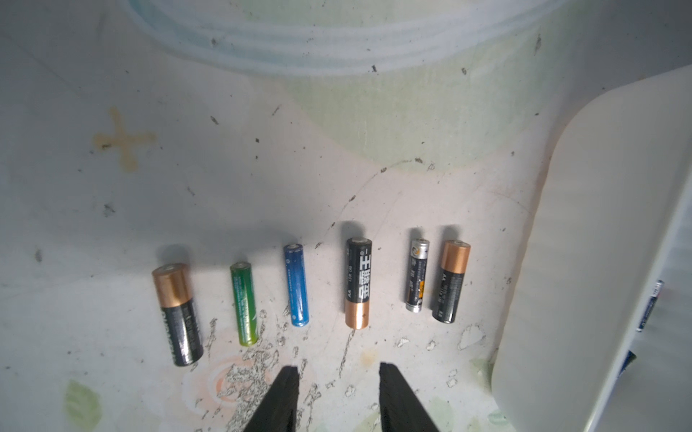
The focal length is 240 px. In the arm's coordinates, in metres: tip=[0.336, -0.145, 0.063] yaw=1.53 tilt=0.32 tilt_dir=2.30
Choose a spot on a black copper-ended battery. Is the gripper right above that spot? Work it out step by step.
Black copper-ended battery: at (455, 254)
Going straight down, the gripper lands at: (318, 297)
Error right in the picture ~ 0.081 m
Error up in the picture ~ 0.022 m
Picture right, in the arm's axes = (cos(yaw), sin(yaw)) = (cos(1.53), sin(1.53)) = (0.041, 0.999)
Picture up, in the arm's axes = (-sin(yaw), cos(yaw)) = (-0.999, 0.041)
Move = error right * picture right + error up * picture up = 0.081 * (0.041, 0.999) + 0.022 * (-0.999, 0.041) = (-0.019, 0.082) m
Goal = tip + move = (0.336, -0.145) + (-0.019, 0.082) = (0.317, -0.063) m
Length of the move = sqrt((-0.019)**2 + 0.082**2) = 0.084 m
Lined up (within 0.02 m)? 0.084 >= 0.02, so no
